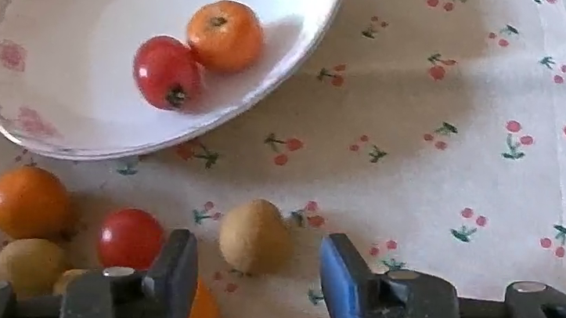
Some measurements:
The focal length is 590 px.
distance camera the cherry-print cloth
around 22.9 cm
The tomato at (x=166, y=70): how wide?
around 2.8 cm
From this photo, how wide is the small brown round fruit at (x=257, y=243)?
around 2.5 cm
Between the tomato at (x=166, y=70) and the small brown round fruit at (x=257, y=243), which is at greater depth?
the tomato
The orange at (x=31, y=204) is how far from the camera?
around 22.3 cm
